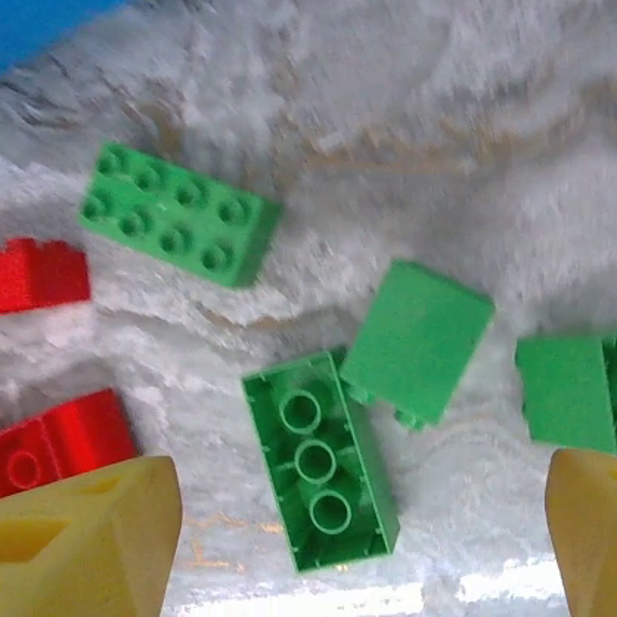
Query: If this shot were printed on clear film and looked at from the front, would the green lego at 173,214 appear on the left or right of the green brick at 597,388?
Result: Left
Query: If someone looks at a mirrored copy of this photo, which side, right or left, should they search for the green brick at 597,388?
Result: Left
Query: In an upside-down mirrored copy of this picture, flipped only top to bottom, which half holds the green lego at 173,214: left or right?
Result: Left
